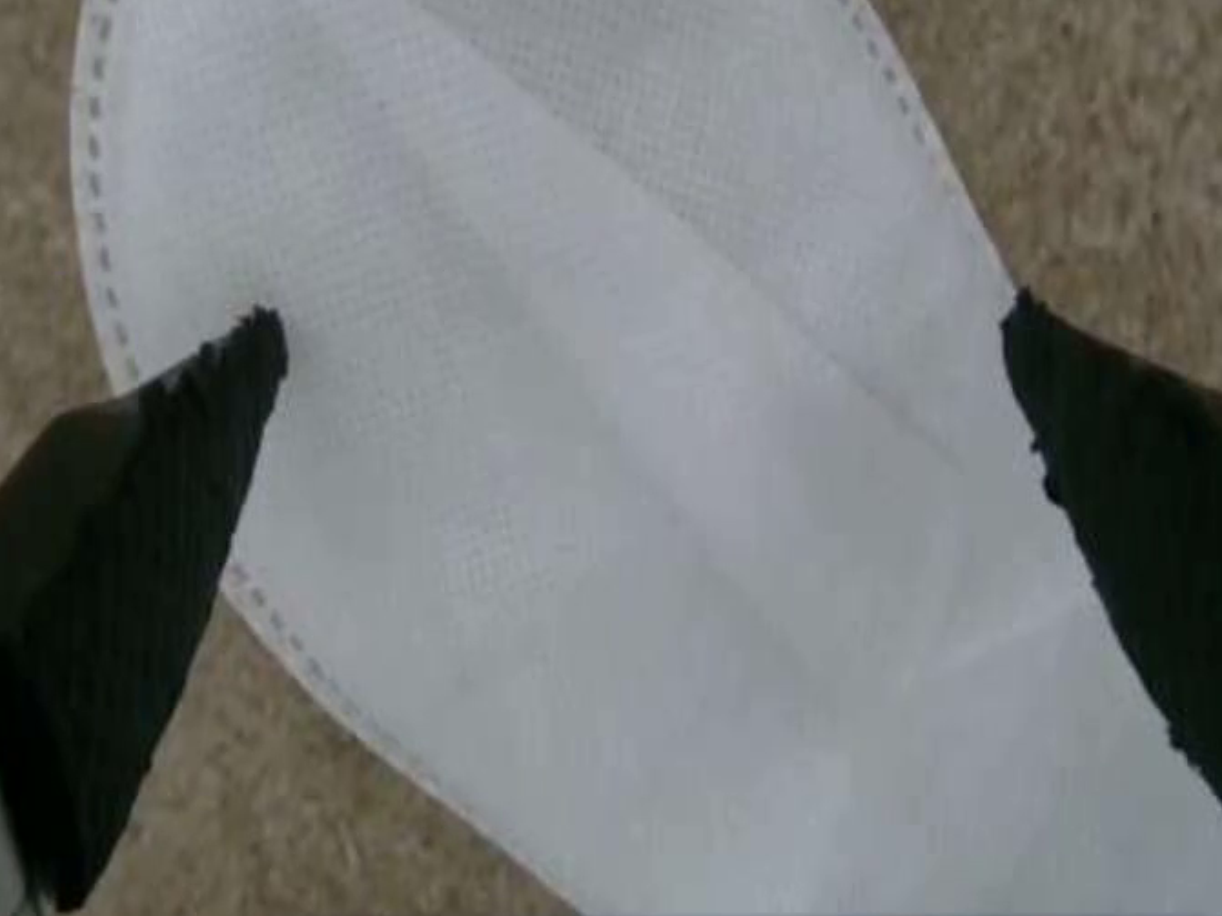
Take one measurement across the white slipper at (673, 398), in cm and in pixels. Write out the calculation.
True size: about 12.2 cm
Edges: (247, 615), (987, 239)
Size in the image = sqrt((987 - 247)^2 + (615 - 239)^2) = 830 px
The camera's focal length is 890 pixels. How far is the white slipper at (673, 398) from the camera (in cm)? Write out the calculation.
Distance = focal length * true size / size in the image = 890 * 12.2 / 830 = 13.1 cm
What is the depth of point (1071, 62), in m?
0.14
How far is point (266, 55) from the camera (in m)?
0.12
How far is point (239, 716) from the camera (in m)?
0.14
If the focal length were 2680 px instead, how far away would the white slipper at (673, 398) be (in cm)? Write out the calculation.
Distance = focal length * true size / size in the image = 2680 * 12.2 / 830 = 39.4 cm
